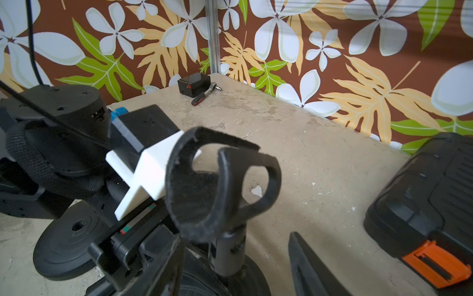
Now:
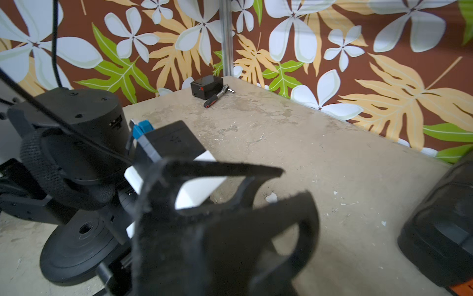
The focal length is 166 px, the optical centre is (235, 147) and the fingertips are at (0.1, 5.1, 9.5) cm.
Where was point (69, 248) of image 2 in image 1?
[63, 245]
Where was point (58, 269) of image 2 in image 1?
[53, 265]
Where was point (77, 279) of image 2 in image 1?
[73, 273]
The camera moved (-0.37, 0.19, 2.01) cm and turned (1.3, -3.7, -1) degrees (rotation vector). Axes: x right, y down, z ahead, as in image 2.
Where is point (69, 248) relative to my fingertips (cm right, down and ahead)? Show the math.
Match in image 1: (63, 245)
Lens distortion: small
With the camera's turn undone = (63, 245) rotated by (-1.3, 3.7, 1) degrees = (80, 241)
Disparity in x = 80 - 69 = 11 px
Pixels from centre = 80 - 235 = -155 px
Depth = (focal length * move right - pixels from centre * move ahead) / disparity = (166 * (-0.37) - (-155) * 2.01) / 11 = (-61.42 - (-311.55)) / 11 = 250.13 / 11 = 22.7 cm
Right of the camera ≈ -22.8 cm
Down from the camera ≈ 12.8 cm
Offset = (right, down, depth) - fingertips = (-22.8, 12.8, 22.7) - (0.1, 5.1, 9.5) = (-22.9, 7.7, 13.2) cm
If I closed now, would that point be between the fingertips? no
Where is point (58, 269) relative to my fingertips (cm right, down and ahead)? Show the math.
Match in image 1: (53, 265)
Lens distortion: small
With the camera's turn undone = (53, 265) rotated by (-1.3, 3.7, 1) degrees = (71, 260)
Disparity in x = 71 - 58 = 13 px
Pixels from centre = 71 - 235 = -164 px
Depth = (focal length * move right - pixels from centre * move ahead) / disparity = (166 * (-0.37) - (-164) * 2.01) / 13 = (-61.42 - (-329.64)) / 13 = 268.22 / 13 = 20.6 cm
Right of the camera ≈ -22.0 cm
Down from the camera ≈ 14.1 cm
Offset = (right, down, depth) - fingertips = (-22.0, 14.1, 20.6) - (0.1, 5.1, 9.5) = (-22.1, 9.0, 11.1) cm
If I closed now, would that point be between the fingertips? no
